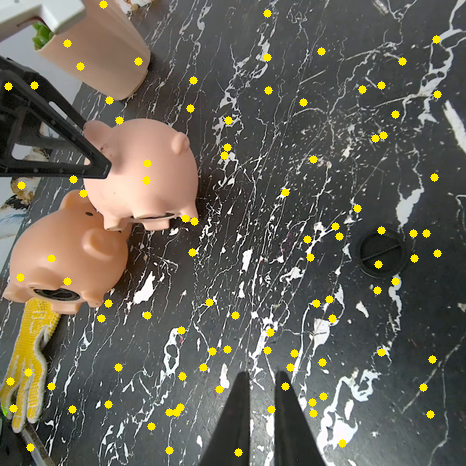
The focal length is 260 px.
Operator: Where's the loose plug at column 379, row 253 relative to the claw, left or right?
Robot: That's right.
